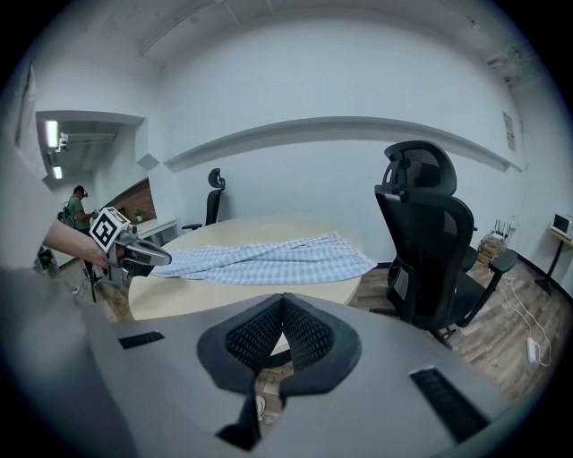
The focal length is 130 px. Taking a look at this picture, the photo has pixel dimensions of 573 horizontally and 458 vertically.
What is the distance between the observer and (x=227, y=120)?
1.018 m

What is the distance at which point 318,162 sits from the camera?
1121 millimetres

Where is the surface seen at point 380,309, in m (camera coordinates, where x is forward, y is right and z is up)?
(0.777, 0.705, -0.599)

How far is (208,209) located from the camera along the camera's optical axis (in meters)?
1.010

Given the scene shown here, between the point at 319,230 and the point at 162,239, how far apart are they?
2282 millimetres

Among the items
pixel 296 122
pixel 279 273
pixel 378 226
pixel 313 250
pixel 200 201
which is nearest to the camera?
pixel 279 273

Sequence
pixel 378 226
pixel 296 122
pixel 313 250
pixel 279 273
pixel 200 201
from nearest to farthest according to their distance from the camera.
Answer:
pixel 279 273 → pixel 313 250 → pixel 296 122 → pixel 378 226 → pixel 200 201

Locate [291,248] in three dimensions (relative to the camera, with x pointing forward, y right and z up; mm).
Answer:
(449, 24, -71)

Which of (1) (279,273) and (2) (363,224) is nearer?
(1) (279,273)

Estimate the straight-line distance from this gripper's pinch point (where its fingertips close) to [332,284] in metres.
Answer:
0.234

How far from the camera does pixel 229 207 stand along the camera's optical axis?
1446 mm

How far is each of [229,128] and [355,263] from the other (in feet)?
4.653

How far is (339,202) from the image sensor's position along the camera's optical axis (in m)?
1.195

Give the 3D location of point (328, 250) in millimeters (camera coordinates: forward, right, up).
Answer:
(409, 137, -74)

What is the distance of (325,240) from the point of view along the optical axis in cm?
48.2

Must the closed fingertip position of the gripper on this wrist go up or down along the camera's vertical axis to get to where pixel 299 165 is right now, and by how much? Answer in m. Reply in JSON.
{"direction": "up", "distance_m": 0.610}

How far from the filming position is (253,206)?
1382 millimetres

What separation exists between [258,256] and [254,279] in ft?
0.339

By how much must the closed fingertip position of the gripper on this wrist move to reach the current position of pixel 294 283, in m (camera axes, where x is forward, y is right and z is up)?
(0.202, 0.030, -0.080)

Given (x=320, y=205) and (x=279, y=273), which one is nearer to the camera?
(x=279, y=273)

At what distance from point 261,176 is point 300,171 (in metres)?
0.375

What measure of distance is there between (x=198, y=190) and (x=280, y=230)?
1.381 metres

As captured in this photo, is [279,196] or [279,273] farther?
[279,196]

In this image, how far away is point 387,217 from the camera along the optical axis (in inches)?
23.29

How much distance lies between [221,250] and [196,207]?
56.05 inches

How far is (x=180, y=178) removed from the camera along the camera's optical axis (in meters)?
1.472

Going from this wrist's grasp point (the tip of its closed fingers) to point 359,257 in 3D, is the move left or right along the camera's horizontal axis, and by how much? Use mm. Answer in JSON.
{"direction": "right", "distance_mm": 219}
